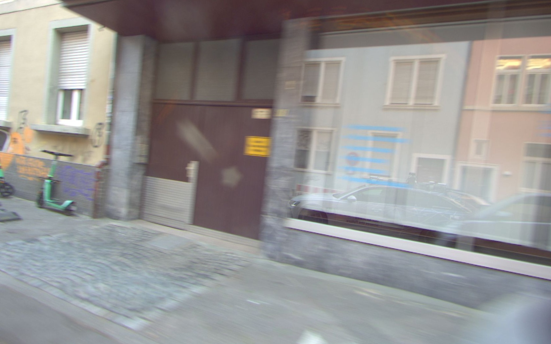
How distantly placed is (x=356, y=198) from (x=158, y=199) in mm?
3690

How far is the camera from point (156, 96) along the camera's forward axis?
6.47 metres

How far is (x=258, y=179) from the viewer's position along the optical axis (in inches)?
209

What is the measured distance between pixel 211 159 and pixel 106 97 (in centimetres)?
260

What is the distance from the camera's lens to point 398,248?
405 centimetres

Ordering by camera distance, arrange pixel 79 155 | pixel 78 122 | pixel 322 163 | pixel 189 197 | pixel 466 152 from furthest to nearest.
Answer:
pixel 78 122
pixel 79 155
pixel 189 197
pixel 322 163
pixel 466 152

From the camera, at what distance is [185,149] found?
234 inches

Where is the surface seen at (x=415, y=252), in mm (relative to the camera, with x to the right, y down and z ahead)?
(1686, 940, 3970)

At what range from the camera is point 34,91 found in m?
7.48

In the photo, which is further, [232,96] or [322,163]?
[232,96]

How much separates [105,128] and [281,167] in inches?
156

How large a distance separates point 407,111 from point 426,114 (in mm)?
248

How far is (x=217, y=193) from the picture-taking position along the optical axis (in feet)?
18.4

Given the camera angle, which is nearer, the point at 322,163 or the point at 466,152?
the point at 466,152

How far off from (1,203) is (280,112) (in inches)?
248

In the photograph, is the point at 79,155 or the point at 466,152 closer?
the point at 466,152

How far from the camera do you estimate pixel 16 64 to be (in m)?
7.81

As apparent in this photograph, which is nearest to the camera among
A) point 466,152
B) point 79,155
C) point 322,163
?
point 466,152

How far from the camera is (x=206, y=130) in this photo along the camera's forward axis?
5.75 metres

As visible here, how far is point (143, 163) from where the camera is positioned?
627cm

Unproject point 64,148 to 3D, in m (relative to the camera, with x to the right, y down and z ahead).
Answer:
(-4.52, -0.49, 6.92)

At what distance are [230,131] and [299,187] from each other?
155 cm

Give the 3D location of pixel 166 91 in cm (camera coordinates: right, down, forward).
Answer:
(-224, -159, 670)
